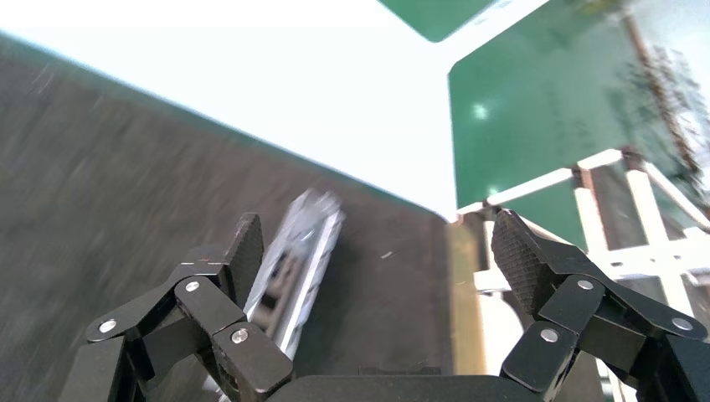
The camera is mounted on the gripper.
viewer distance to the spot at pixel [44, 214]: 0.181m
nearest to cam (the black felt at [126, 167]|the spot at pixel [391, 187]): the black felt at [126, 167]
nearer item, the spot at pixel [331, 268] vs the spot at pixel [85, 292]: the spot at pixel [85, 292]
